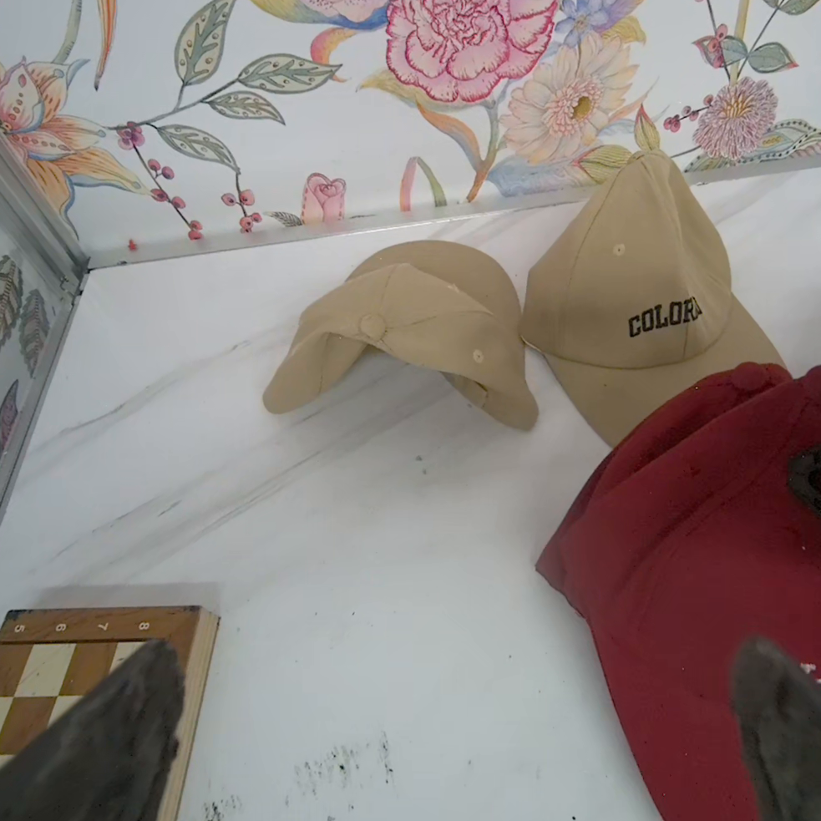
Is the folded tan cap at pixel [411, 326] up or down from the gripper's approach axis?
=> down
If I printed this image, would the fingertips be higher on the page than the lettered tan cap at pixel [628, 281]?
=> no
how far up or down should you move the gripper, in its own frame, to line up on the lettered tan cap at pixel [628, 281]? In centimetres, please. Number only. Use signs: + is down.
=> 5.3
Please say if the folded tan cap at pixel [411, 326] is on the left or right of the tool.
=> left
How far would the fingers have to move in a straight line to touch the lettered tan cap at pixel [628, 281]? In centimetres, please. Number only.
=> 35.2
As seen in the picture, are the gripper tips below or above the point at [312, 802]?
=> above
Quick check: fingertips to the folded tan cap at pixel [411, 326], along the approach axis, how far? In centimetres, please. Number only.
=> 26.2
